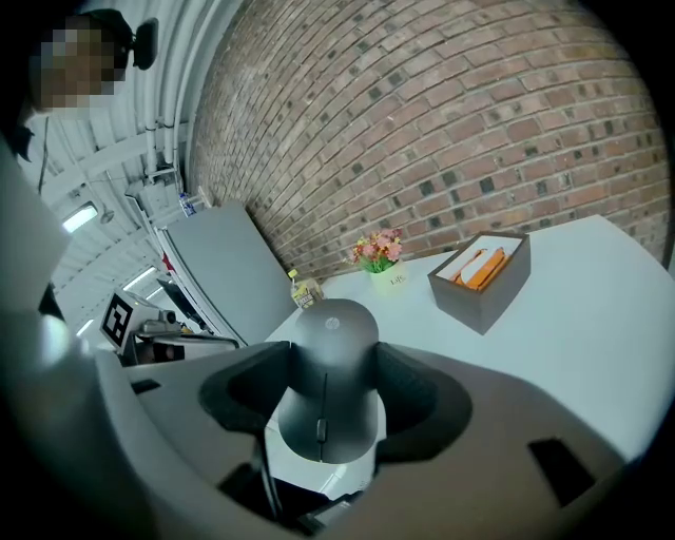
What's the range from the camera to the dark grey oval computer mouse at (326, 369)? approximately 0.084 metres
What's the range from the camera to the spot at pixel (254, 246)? approximately 1.014 metres
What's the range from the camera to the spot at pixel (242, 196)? approximately 1.057 metres
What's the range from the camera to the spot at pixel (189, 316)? approximately 1.798 metres
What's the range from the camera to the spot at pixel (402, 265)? approximately 0.480 metres
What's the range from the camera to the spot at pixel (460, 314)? approximately 0.254 metres
